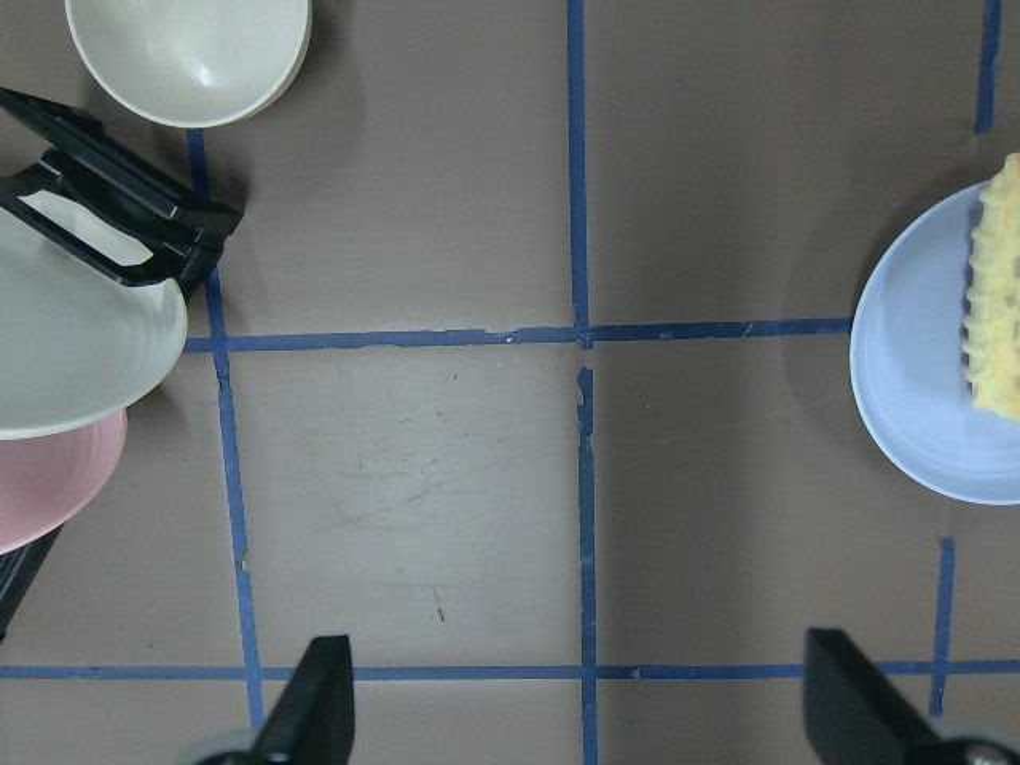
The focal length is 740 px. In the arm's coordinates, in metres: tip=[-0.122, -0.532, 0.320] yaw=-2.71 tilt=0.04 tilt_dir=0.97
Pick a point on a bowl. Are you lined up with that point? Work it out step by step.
Bowl: at (185, 62)
Where the gripper would land: (555, 404)
Offset right in the picture ≈ -0.224 m
Offset up in the picture ≈ 0.218 m
Picture right, in the arm's axes = (cos(yaw), sin(yaw)) = (cos(-2.71), sin(-2.71)) = (-0.908, -0.418)
Picture up, in the arm's axes = (-sin(yaw), cos(yaw)) = (0.418, -0.908)
Move = offset right × picture right + offset up × picture up = -0.224 × (-0.908, -0.418) + 0.218 × (0.418, -0.908) = (0.295, -0.104) m
New position = tip + move = (-0.122, -0.532) + (0.295, -0.104) = (0.173, -0.636) m
Distance to move = √(0.295² + (-0.104)²) = 0.313 m
Lined up (within 0.02 m)? 0.313 ≥ 0.02, so no
